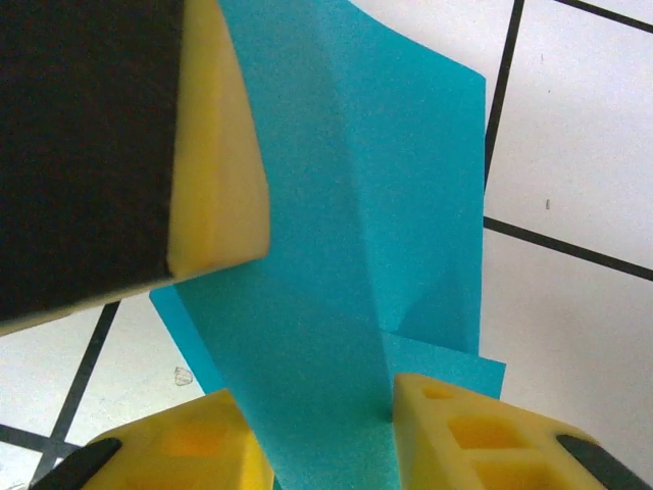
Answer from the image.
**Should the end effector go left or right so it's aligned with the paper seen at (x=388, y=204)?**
right

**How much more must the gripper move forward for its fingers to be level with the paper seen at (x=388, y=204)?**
5.2 cm

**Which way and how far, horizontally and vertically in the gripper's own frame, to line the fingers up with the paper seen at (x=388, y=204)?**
1.7 cm to the right, then 2.8 cm up

